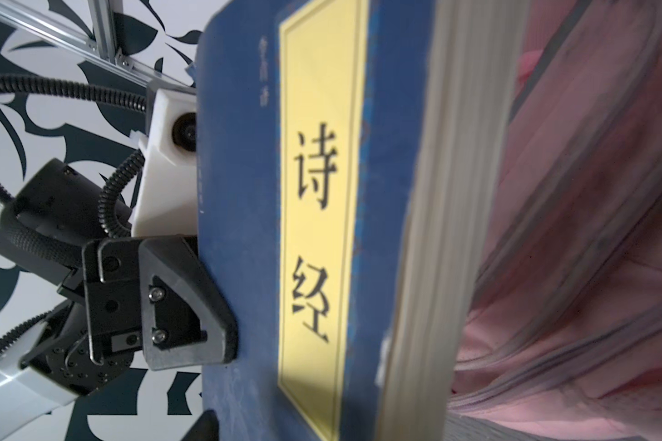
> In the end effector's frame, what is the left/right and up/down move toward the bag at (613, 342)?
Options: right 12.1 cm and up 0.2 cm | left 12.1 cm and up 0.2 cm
right 12.1 cm and up 0.2 cm
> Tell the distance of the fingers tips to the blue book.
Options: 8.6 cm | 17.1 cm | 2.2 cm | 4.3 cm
8.6 cm
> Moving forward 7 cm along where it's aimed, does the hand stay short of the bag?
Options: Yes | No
No
